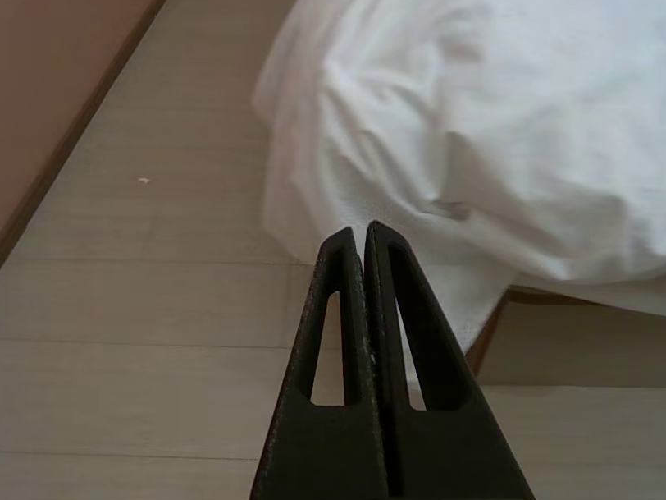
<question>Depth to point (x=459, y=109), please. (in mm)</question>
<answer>approx. 414 mm</answer>
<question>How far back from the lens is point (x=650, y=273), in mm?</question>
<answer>approx. 450 mm</answer>
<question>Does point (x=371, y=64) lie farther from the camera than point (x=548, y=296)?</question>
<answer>no</answer>
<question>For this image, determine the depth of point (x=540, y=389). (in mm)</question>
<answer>approx. 853 mm</answer>
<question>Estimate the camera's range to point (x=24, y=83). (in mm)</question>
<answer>approx. 1094 mm</answer>
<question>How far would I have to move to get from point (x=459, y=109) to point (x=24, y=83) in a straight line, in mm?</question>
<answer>approx. 1029 mm</answer>
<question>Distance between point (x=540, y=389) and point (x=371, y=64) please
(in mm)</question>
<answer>approx. 629 mm</answer>
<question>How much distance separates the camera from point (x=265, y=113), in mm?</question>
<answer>approx. 714 mm</answer>
